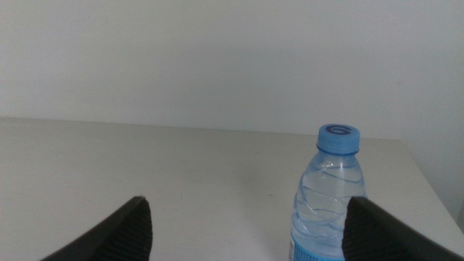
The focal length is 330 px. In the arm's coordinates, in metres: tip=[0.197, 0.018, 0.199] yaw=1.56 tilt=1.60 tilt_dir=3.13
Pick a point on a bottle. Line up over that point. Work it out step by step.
Bottle: pixel (328, 199)
Spot straight below the gripper: below the picture
Gap right in the picture: about 0.065 m
Gap up in the picture: about 0.120 m
Picture right, in the arm's axes = (cos(yaw), sin(yaw)) = (cos(1.56), sin(1.56)) = (0.011, 1.000)
Picture up, in the arm's axes = (-sin(yaw), cos(yaw)) = (-1.000, 0.011)
Move = gap right * picture right + gap up * picture up = 0.065 * (0.011, 1.000) + 0.120 * (-1.000, 0.011) = (-0.119, 0.066) m
Target = tip + move = (0.197, 0.018) + (-0.119, 0.066) = (0.078, 0.084) m
Length of the move = sqrt((-0.119)^2 + 0.066^2) = 0.136 m
Lined up already (within 0.02 m)? 0.136 >= 0.02, so no
